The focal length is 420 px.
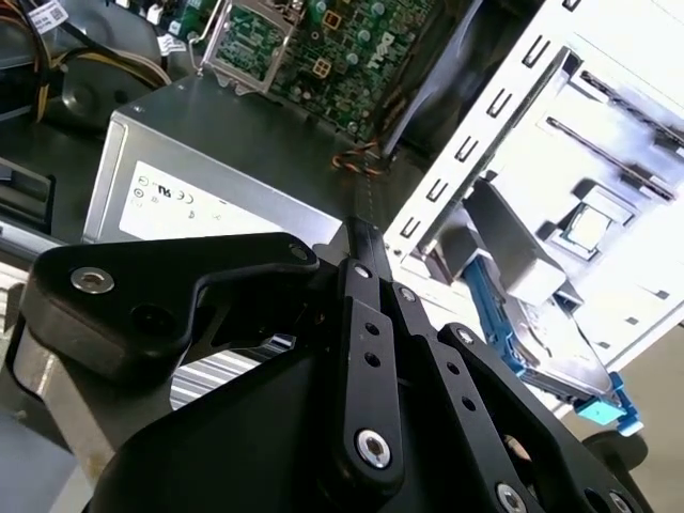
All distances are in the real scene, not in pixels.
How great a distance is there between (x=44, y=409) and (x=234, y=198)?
15.2 centimetres

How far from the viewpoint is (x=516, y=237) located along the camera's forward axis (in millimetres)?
283

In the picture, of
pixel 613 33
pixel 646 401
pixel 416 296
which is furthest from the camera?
pixel 646 401

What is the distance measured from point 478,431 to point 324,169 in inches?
8.45

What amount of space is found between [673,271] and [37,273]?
1.704 feet

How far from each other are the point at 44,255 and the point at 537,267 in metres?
0.243

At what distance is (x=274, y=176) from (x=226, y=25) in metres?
0.139

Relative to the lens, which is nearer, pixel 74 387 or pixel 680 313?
pixel 74 387

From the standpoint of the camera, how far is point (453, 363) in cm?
9.4

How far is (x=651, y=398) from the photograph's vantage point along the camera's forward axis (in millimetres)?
1671

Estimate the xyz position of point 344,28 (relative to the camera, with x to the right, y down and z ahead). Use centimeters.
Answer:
(0.3, -16.2, 29.8)

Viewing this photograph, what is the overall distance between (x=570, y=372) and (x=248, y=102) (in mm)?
295

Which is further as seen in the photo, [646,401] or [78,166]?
[646,401]

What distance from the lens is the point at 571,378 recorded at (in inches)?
11.33

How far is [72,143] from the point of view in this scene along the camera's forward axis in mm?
337

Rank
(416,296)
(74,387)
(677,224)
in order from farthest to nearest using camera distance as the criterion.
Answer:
(677,224) → (416,296) → (74,387)

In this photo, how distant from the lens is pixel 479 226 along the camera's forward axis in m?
0.340

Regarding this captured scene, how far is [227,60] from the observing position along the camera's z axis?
30.8 cm

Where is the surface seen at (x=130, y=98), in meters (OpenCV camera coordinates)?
(-0.168, -0.126, 0.336)

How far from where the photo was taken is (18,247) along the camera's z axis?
8.66 inches

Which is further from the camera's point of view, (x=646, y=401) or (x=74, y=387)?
(x=646, y=401)

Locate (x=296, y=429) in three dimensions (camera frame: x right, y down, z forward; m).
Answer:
(-0.007, 0.028, 0.068)

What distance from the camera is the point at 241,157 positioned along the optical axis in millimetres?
221
